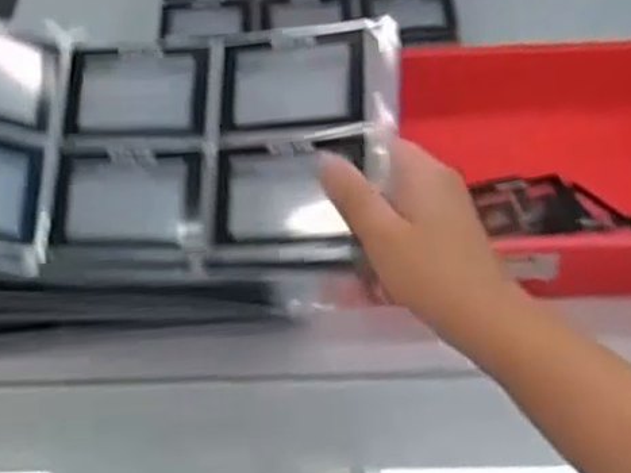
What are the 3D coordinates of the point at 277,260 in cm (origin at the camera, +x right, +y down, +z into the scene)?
(-2.1, 1.3, 52.4)

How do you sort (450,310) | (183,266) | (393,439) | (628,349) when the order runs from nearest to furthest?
(450,310) → (183,266) → (628,349) → (393,439)

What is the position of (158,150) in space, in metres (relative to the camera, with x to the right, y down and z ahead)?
(-0.090, -0.049, 0.542)

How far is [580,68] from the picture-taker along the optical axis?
80.0 centimetres

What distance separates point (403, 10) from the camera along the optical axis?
2.878 ft

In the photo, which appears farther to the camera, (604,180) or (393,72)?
(604,180)

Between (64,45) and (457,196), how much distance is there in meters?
0.251

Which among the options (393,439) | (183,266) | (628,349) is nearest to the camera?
(183,266)

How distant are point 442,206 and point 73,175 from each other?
0.210 m

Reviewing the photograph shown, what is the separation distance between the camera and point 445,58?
0.828 m

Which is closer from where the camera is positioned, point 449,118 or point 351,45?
point 351,45

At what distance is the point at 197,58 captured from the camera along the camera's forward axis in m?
0.560

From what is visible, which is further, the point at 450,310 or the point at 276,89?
the point at 276,89

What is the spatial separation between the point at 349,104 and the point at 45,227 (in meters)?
0.184

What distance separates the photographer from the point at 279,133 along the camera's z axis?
53.6 cm

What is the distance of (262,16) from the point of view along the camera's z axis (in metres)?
0.879

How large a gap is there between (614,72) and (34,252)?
506 millimetres

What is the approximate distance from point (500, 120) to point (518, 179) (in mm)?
59

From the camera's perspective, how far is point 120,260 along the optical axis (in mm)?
530

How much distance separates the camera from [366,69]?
0.540 meters

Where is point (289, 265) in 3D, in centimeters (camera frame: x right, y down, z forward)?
(-1.4, 1.6, 52.5)

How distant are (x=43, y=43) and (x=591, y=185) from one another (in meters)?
0.470

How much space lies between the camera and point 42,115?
542 mm
